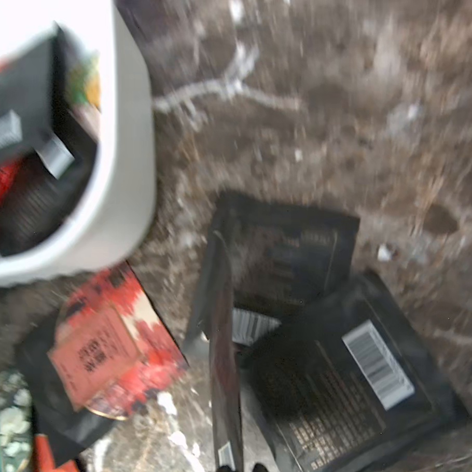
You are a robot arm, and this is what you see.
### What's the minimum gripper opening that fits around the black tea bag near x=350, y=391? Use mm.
88 millimeters

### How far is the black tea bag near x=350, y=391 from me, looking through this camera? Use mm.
171 millimeters

